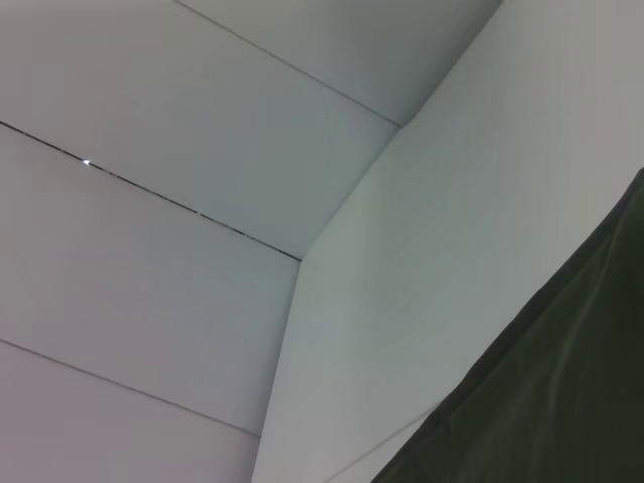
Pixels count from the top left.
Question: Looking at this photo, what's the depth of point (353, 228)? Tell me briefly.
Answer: Approximately 1.039 meters.

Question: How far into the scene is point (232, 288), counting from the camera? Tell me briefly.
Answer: Close to 1.172 meters.

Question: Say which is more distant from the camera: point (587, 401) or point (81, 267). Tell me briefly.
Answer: Farther: point (81, 267)

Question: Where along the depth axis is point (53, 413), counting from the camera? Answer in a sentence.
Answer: The depth is 0.926 meters.

